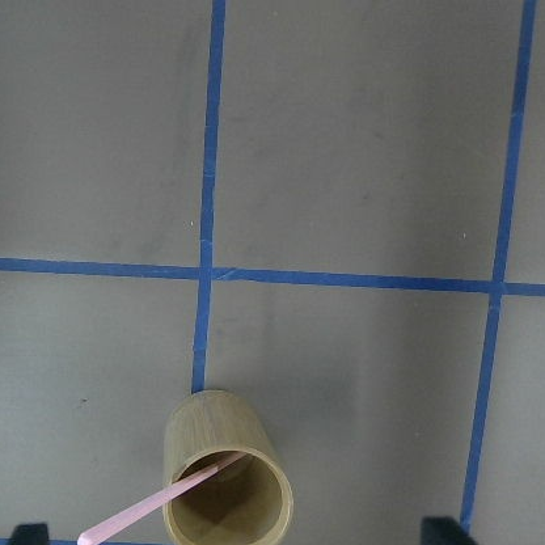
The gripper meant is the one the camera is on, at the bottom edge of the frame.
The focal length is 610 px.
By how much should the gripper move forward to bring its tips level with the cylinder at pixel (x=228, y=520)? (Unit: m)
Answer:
0.265m
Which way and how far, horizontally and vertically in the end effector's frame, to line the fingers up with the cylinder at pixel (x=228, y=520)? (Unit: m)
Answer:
right by 0.018m, then down by 0.120m
